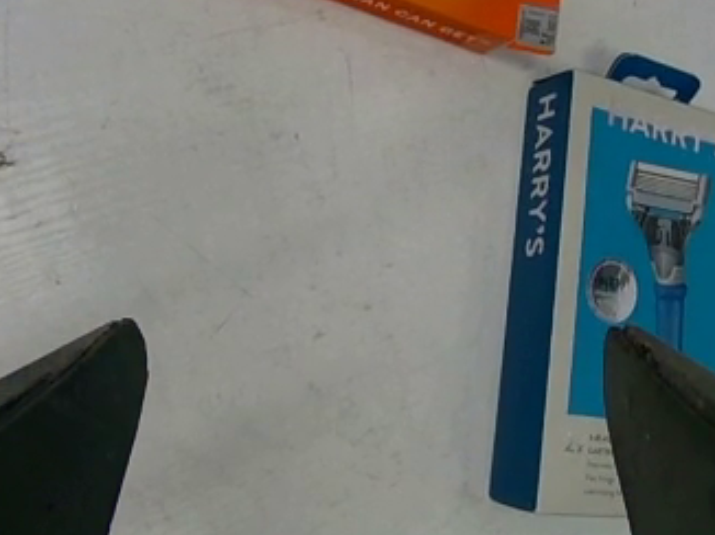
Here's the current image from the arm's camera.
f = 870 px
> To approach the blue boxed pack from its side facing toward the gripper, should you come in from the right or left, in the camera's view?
Left
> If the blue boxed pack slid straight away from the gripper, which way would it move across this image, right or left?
Right
